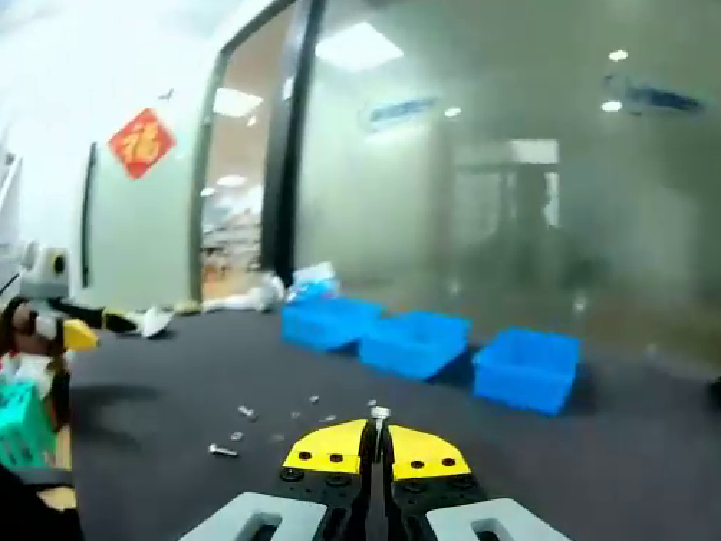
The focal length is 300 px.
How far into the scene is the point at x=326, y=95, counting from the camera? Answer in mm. 900 mm
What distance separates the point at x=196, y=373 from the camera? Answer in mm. 357 mm
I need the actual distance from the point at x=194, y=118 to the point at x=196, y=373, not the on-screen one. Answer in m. 1.785 m
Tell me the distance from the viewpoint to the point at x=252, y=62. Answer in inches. 54.4 in
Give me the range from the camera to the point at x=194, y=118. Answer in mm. 1517 mm
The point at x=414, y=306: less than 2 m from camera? Yes
